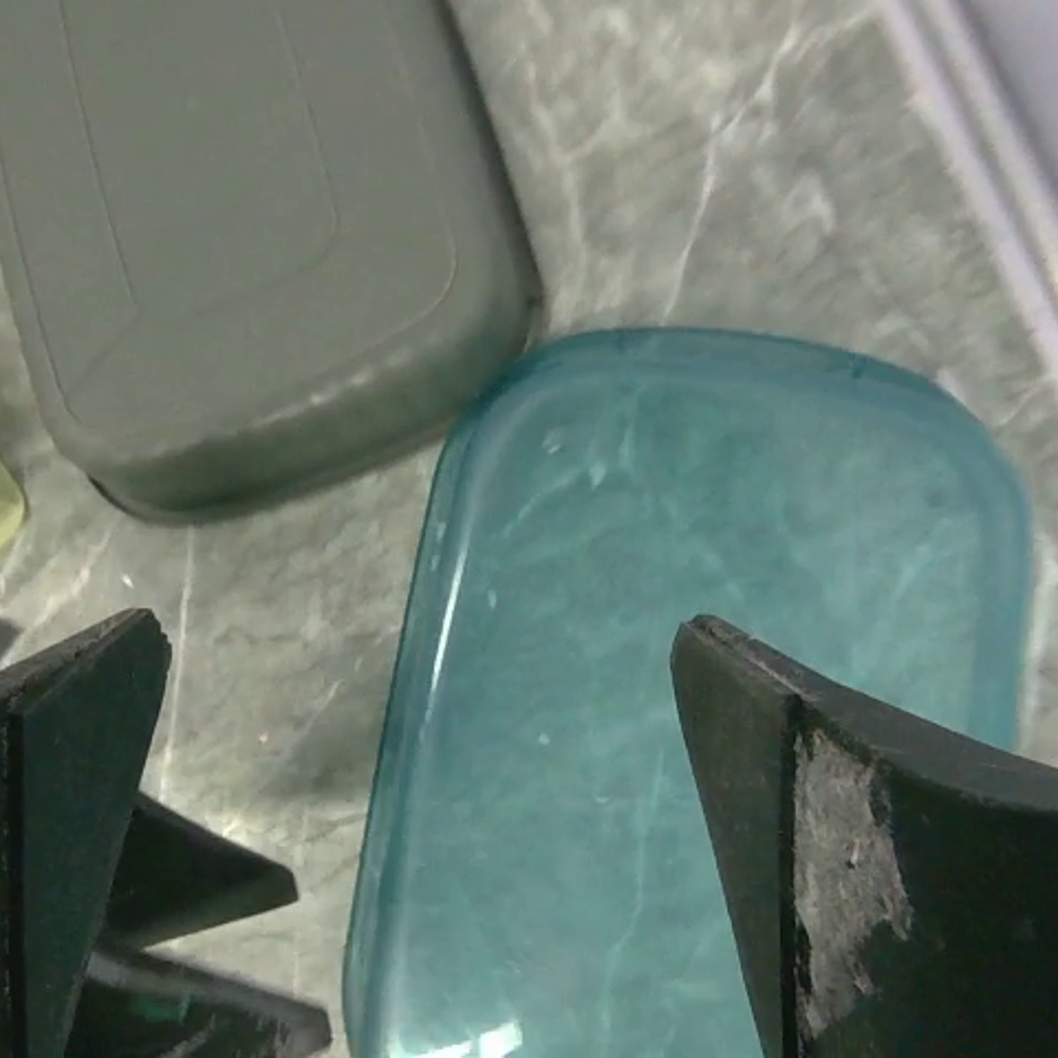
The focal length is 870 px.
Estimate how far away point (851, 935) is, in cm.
8.8
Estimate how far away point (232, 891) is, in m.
0.344
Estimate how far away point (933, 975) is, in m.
0.075
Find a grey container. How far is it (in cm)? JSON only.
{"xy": [265, 254], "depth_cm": 38.1}
